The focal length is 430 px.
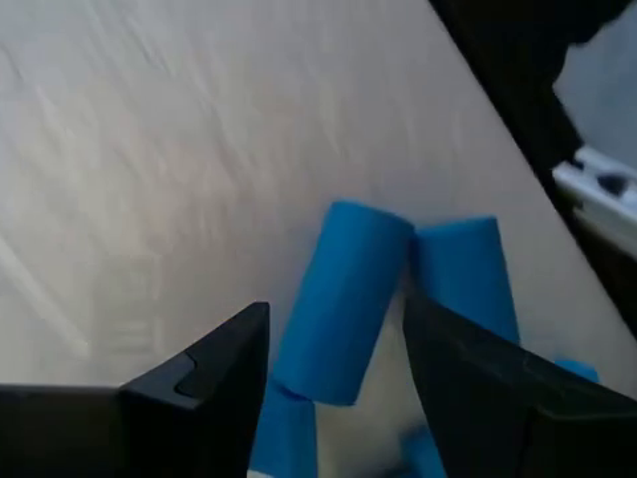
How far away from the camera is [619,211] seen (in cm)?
16.2

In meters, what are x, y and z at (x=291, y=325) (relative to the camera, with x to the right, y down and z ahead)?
(-0.009, 0.028, 0.137)

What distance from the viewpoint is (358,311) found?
130 mm

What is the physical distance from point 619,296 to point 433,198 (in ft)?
0.291

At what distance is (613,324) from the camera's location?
18.3 cm

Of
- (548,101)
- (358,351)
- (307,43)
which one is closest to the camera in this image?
(358,351)

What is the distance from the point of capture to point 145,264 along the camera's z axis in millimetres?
141

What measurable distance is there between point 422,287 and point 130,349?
100 mm

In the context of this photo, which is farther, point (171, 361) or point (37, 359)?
point (37, 359)

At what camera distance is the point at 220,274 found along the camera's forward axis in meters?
0.147

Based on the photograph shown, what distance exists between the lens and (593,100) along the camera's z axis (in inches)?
7.03

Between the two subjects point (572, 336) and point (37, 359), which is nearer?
point (37, 359)

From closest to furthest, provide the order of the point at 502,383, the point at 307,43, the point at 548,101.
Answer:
the point at 502,383, the point at 307,43, the point at 548,101

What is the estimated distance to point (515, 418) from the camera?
6.3 centimetres

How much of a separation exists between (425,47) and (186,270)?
0.388ft

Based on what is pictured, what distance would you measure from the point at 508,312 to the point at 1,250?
6.56 inches

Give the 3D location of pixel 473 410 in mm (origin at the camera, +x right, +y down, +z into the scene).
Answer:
(26, 29, 75)

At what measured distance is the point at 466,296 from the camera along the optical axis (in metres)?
0.141

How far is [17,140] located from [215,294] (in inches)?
3.23

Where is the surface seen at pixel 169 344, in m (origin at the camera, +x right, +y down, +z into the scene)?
(-0.052, 0.036, 0.144)

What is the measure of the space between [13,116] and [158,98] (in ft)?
0.153

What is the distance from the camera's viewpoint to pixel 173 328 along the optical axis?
14.4 cm
